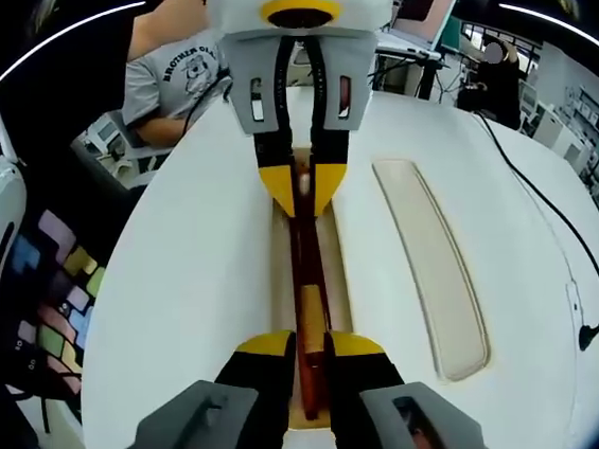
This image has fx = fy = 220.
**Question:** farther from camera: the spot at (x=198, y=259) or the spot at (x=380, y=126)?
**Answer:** spot at (x=380, y=126)

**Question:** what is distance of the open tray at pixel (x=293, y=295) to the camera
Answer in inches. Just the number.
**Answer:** 6.1

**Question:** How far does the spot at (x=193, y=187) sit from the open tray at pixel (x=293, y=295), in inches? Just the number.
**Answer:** 6.6

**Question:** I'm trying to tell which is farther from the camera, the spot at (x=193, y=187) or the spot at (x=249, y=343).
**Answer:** spot at (x=193, y=187)

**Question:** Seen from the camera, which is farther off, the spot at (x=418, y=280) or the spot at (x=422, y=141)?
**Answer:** spot at (x=422, y=141)

